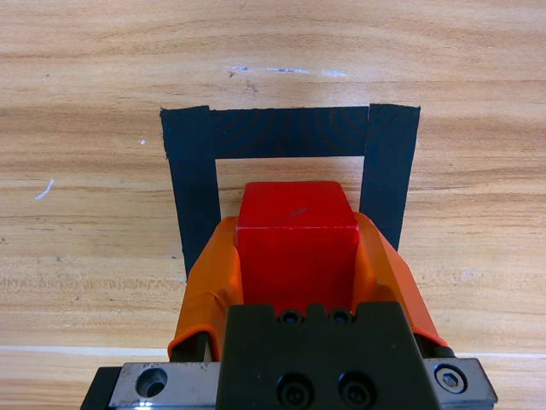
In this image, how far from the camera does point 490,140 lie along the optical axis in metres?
0.134

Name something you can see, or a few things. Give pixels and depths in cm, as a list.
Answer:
- red cube [295,231]: 10.8 cm
- black tape rectangle [290,132]: 13.6 cm

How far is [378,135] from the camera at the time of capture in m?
0.135

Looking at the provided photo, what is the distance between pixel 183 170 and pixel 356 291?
0.085 m

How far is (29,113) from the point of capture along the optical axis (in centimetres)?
13.6

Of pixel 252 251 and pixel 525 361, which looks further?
pixel 525 361

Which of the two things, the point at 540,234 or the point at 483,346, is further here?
the point at 483,346

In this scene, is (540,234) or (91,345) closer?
(540,234)

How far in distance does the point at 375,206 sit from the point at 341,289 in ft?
0.151

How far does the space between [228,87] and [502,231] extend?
136mm

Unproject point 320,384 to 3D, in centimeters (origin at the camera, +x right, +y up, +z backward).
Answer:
(0.9, -3.2, -6.0)

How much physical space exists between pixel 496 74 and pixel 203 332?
135 millimetres

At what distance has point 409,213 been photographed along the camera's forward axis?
14.8 centimetres

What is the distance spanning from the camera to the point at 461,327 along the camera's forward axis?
0.174 meters

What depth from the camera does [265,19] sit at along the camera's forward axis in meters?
0.119

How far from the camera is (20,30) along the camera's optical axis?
12.4 cm

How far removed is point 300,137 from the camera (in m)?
0.136

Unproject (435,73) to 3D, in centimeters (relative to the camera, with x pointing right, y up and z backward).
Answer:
(6.1, 5.0, -12.4)
